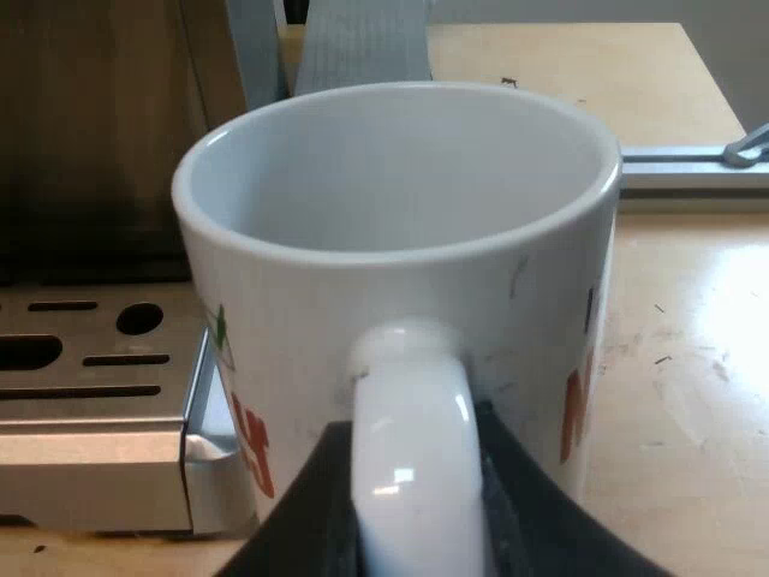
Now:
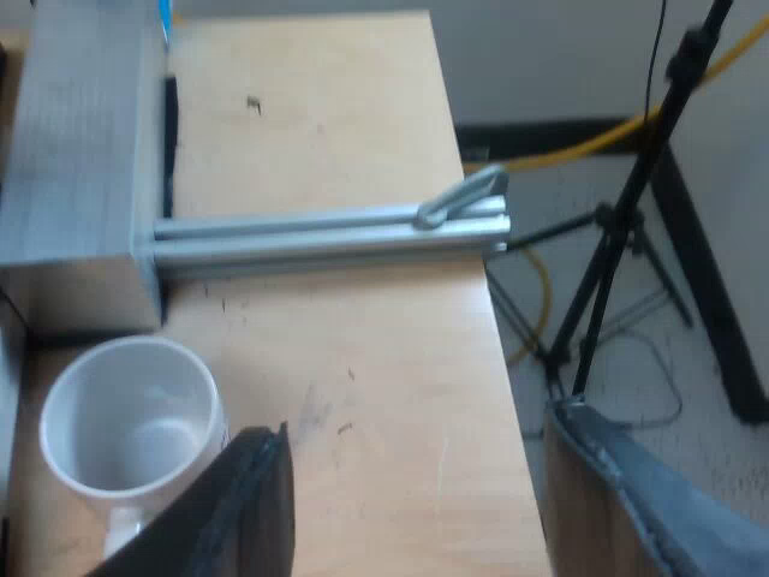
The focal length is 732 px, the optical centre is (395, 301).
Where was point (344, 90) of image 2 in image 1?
[602, 74]
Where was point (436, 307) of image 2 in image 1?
[750, 254]
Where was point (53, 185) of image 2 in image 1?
[348, 81]
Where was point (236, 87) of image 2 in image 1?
[488, 70]
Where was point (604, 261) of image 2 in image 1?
out of view
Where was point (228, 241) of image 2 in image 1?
hidden
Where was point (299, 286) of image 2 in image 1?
hidden
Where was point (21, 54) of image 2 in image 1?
[280, 42]
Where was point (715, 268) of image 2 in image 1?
out of view
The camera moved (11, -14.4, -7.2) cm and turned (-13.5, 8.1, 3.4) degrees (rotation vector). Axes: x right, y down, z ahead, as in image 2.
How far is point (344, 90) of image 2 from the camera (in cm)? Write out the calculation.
Match in image 1: (602, 74)
Lens distortion: small
Without the rotation = (602, 74) rotated by (13.5, -8.1, -3.4) degrees = (490, -134)
Shift in y = -134 - 90 = -224 px
Pixels from centre = -134 - 301 = -435 px
Depth = (focal length * move down - pixels from centre * move ahead) / shift = (732 * (-14.4) - (-435) * (-7.2)) / (-224) = (-10540.8 - 3132) / (-224) = -13672.8 / (-224) = 61.0 cm
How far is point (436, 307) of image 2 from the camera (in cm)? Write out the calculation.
Match in image 1: (750, 254)
Lens distortion: small
Without the rotation = (750, 254) rotated by (13.5, -8.1, -3.4) degrees = (634, 64)
Shift in y = 64 - 307 = -243 px
Pixels from centre = 64 - 301 = -237 px
Depth = (focal length * move down - pixels from centre * move ahead) / shift = (732 * (-14.4) - (-237) * (-7.2)) / (-243) = (-10540.8 - 1706.4) / (-243) = -12247.2 / (-243) = 50.4 cm
